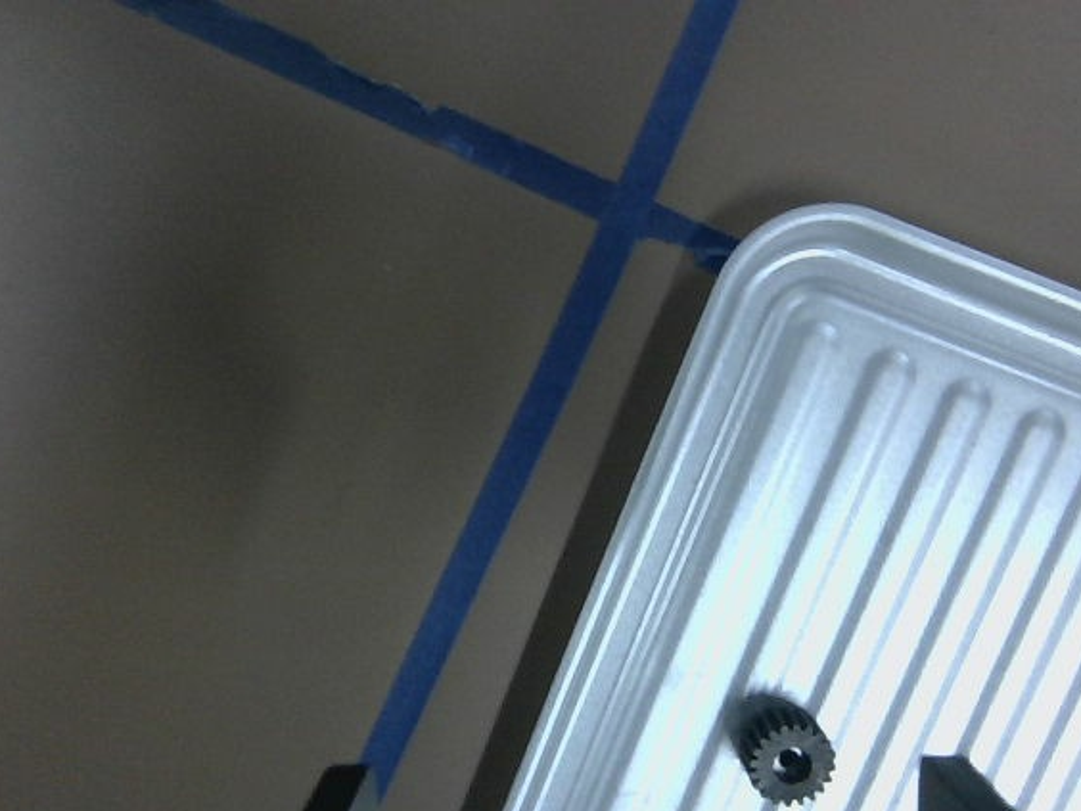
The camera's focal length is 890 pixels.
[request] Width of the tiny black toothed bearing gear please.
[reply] Approximately 2.0 centimeters.
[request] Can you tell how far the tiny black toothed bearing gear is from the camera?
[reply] Approximately 21.4 centimeters.
